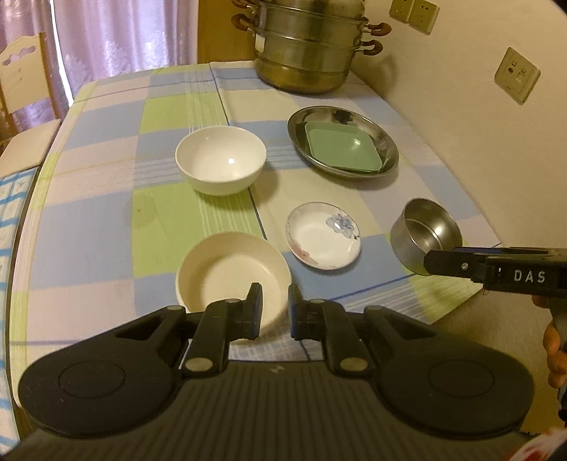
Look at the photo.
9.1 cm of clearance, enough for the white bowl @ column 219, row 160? no
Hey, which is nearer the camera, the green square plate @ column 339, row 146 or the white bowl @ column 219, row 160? white bowl
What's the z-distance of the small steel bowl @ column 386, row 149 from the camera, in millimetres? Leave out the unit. 462
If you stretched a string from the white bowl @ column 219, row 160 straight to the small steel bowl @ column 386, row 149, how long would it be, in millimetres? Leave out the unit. 310
